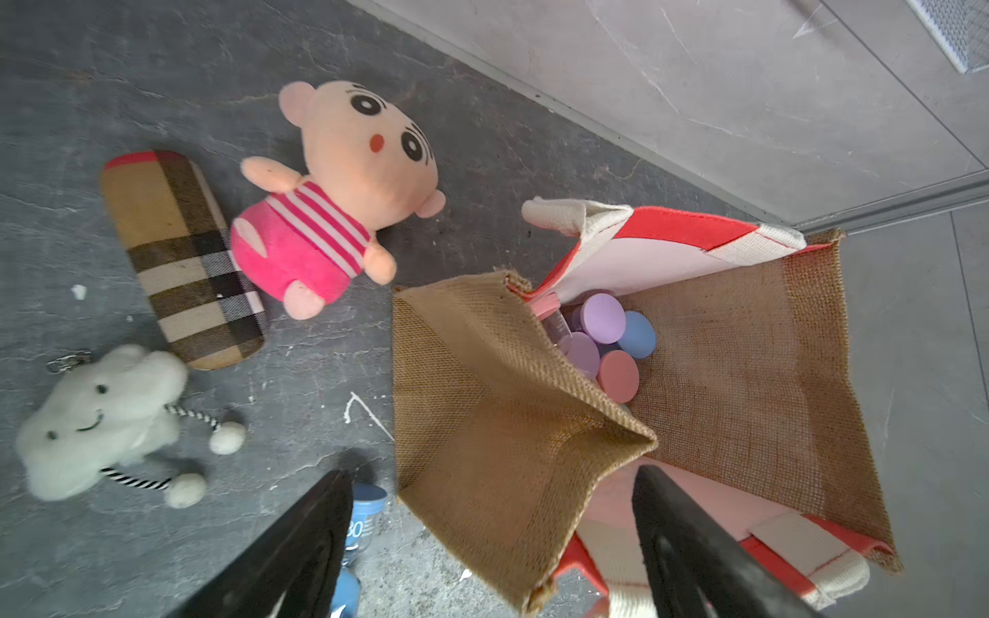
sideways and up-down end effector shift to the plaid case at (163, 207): 239 mm to the left, then 29 mm up
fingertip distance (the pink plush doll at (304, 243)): 228 mm
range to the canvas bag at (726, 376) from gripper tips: 264 mm
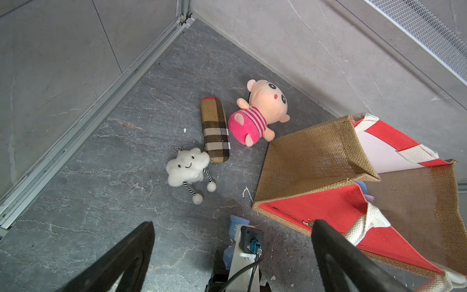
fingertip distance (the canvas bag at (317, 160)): 272 mm
